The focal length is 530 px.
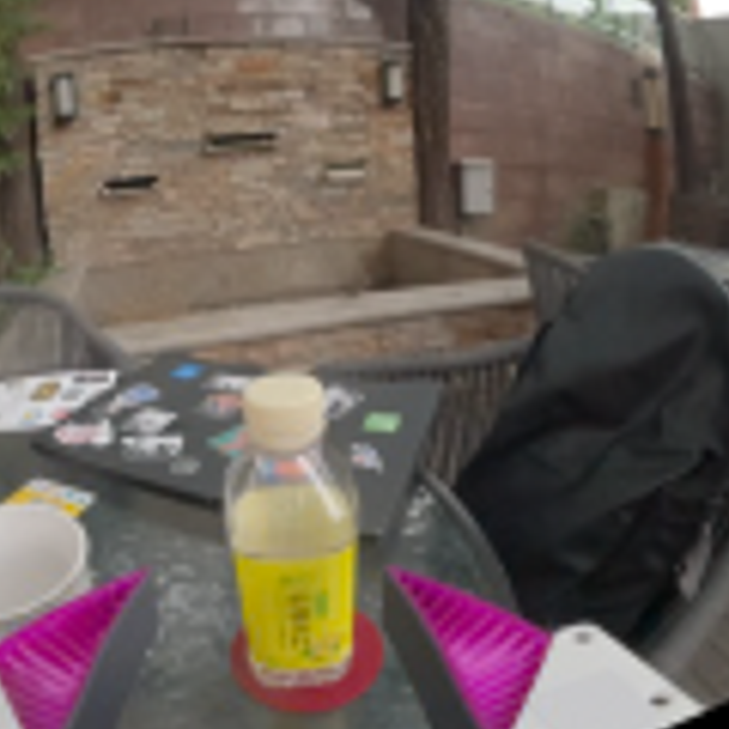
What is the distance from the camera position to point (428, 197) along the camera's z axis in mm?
3545

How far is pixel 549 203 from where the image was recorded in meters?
3.924

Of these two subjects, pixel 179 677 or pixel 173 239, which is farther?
pixel 173 239

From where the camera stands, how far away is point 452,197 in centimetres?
358.3

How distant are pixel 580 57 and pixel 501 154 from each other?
1324mm

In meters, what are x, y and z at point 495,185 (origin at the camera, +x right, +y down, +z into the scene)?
(0.996, -1.296, 3.673)

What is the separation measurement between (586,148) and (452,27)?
153.3cm

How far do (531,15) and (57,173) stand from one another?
3629 millimetres

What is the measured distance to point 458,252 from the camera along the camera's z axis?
111.04 inches

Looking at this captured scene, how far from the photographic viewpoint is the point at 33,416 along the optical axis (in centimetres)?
43.5

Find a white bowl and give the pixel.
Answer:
(3, 561)

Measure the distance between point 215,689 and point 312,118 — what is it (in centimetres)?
341.8

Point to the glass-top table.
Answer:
(167, 695)

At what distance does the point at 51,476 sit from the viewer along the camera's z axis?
1.180ft

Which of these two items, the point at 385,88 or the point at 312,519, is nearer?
the point at 312,519

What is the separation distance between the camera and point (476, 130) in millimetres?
3478

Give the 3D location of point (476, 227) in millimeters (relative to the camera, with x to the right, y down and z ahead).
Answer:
(843, -983, 3734)

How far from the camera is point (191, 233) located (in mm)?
3091

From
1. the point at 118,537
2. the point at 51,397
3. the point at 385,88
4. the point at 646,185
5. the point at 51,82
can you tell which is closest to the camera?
the point at 118,537
